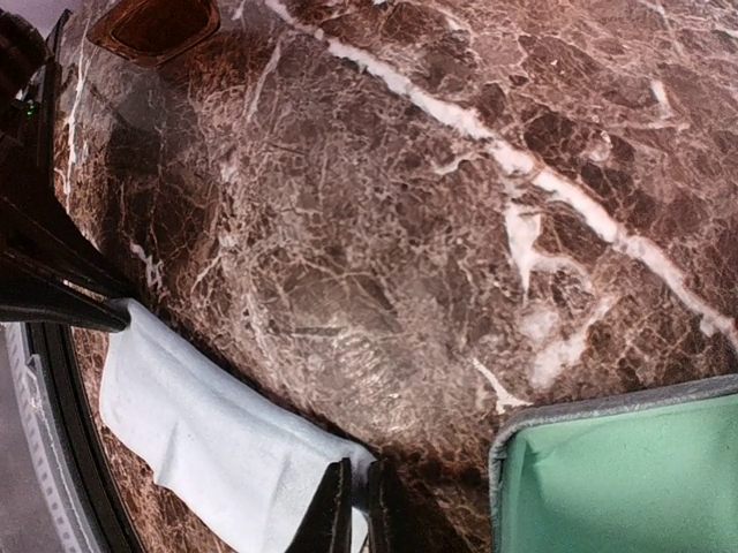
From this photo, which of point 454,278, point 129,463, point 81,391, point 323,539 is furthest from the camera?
point 81,391

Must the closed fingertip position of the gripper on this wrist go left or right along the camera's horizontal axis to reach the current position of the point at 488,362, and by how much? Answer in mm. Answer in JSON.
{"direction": "right", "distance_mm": 30}

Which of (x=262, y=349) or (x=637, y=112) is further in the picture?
(x=262, y=349)

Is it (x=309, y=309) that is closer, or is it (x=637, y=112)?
(x=637, y=112)

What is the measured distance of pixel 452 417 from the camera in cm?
9.1

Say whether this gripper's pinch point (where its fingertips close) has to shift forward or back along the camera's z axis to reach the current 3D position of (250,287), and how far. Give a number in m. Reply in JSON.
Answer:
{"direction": "forward", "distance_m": 0.028}

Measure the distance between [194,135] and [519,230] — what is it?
127mm

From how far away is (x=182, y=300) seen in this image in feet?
0.45

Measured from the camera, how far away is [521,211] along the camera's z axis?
8.9 centimetres

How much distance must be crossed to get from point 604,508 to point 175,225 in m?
0.16

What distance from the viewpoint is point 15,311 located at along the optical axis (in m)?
0.10

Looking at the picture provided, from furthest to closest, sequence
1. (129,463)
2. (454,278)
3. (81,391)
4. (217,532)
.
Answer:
(81,391)
(129,463)
(217,532)
(454,278)

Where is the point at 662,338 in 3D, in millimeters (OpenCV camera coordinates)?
(69, 14, 71)

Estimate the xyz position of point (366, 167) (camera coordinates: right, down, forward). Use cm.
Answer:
(0.2, -3.1, 10.8)

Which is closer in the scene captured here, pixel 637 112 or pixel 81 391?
pixel 637 112

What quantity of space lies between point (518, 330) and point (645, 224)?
40 mm

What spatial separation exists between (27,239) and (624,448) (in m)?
0.18

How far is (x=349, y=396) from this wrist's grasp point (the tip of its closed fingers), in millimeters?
22

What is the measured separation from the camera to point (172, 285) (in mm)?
139

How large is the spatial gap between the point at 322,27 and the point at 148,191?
100 millimetres

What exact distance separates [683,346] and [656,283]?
0.63 inches

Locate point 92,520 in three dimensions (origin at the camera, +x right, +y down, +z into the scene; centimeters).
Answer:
(-15.2, 14.0, 16.2)

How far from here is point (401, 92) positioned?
0.10 m

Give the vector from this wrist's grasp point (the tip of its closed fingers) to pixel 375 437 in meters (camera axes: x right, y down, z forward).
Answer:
(0.004, -0.010, 0.005)

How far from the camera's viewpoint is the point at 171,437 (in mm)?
130

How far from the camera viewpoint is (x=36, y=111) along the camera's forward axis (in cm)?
23.9

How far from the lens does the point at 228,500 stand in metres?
0.12
